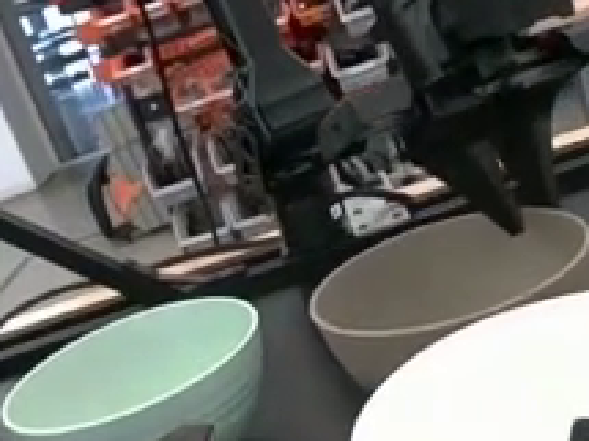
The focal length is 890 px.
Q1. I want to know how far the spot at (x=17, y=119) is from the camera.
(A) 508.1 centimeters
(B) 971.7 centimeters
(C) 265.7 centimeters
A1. A

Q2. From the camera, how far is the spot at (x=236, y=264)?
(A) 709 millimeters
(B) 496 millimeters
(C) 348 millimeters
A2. A

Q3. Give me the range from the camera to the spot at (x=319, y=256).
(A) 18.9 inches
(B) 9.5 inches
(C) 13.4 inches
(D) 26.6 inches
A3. D

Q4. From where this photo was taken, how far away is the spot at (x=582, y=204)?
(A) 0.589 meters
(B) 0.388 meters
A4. A

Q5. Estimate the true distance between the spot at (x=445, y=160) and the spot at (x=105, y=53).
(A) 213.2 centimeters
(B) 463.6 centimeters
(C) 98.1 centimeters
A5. A

